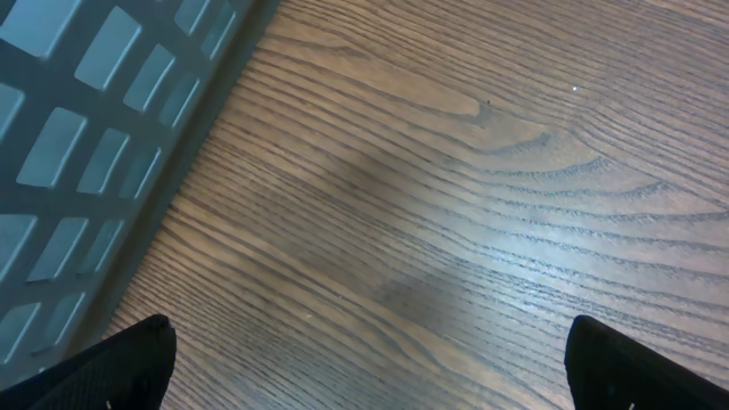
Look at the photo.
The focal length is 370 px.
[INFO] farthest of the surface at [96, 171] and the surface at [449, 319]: The surface at [449, 319].
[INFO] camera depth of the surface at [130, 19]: 12.4 centimetres.
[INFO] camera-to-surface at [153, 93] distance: 14.9 centimetres.
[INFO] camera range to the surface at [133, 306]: 21.2 centimetres.
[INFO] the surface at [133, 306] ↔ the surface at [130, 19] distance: 15.9 centimetres.
